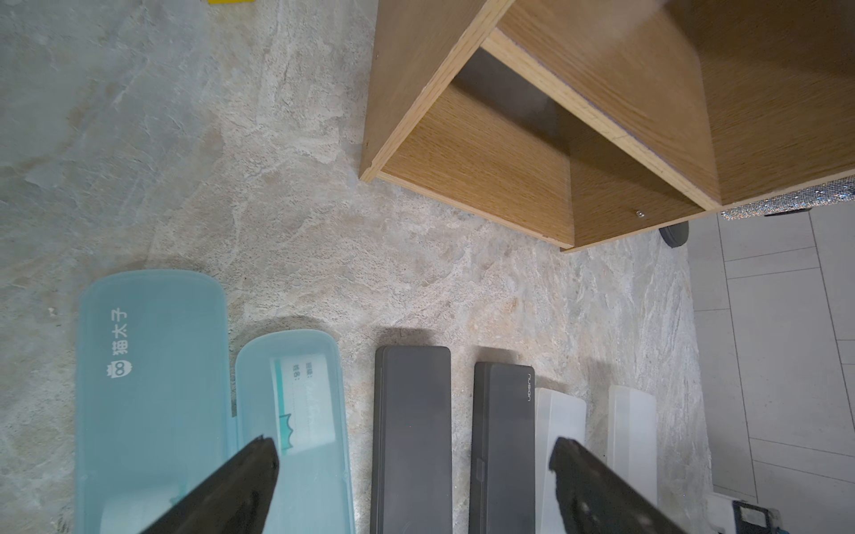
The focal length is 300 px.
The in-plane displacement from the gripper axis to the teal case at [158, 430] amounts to 154 millimeters to the left and 69 millimeters down.
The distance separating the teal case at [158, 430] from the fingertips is 179 millimeters.
